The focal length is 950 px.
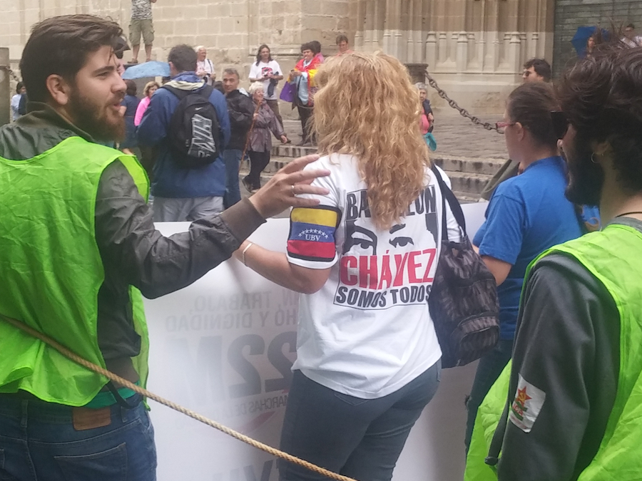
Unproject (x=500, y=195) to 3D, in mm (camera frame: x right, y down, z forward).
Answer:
(617, -155, 3280)

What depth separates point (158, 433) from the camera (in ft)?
10.3

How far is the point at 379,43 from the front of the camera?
789 inches

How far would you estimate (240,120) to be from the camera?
10.3m

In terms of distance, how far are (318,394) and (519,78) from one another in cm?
1821

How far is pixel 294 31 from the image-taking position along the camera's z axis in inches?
771

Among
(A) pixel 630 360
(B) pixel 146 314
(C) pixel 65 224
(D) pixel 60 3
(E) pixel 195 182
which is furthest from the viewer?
(D) pixel 60 3

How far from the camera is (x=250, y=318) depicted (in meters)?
3.25

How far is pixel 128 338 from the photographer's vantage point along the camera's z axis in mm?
2238

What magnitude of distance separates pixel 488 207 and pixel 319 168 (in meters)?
1.11

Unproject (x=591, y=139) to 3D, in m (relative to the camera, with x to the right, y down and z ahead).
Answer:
(0.50, -0.19, 1.75)

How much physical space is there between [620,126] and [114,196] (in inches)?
42.6

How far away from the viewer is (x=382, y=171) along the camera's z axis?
8.72ft

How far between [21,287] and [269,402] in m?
1.30

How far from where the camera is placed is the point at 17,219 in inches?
85.4

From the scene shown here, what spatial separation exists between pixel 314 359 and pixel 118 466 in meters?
0.66

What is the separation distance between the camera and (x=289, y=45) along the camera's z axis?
19678 mm

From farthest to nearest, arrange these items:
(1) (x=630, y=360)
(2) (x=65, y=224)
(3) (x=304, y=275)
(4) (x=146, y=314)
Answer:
1. (4) (x=146, y=314)
2. (3) (x=304, y=275)
3. (2) (x=65, y=224)
4. (1) (x=630, y=360)

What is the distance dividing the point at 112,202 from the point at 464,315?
1207 mm

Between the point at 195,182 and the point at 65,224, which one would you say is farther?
the point at 195,182

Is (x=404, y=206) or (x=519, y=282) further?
(x=519, y=282)

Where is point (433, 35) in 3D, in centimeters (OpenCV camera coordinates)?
(242, -442, 2050)
